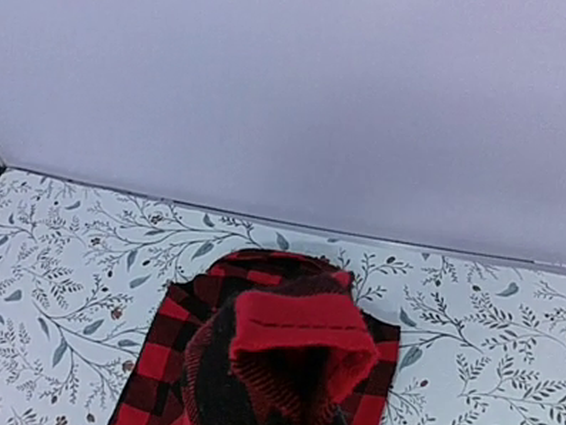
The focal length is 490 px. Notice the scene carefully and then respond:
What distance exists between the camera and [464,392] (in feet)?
1.427

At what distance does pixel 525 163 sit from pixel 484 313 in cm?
16.8

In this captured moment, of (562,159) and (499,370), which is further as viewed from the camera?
(499,370)

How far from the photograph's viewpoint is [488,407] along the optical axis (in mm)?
420

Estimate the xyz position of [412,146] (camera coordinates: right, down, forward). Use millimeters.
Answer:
(125, -63, 454)

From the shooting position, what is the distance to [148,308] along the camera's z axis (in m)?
0.560

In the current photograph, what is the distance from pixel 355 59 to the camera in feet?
1.312

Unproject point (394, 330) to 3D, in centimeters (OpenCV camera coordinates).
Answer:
(11.1, 11.9, 47.1)

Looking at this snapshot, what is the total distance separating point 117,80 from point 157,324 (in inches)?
11.02

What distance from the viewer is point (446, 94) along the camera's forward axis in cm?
39.4

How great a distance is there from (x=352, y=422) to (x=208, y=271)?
23.7cm

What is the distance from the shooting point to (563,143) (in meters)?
0.385

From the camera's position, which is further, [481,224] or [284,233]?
[284,233]

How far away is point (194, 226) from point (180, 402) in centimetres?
24.8

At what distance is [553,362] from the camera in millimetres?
430

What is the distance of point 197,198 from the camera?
65.4 cm

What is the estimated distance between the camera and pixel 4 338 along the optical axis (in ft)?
1.828

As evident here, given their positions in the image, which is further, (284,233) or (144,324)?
(284,233)

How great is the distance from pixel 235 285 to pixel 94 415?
0.718 feet

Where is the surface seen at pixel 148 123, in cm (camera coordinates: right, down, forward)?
(-16.3, -10.6, 56.8)

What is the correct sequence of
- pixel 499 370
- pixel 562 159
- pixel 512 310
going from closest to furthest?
pixel 562 159
pixel 499 370
pixel 512 310

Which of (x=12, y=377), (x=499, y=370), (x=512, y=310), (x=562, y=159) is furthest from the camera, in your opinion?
(x=12, y=377)

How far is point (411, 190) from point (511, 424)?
26.3 centimetres
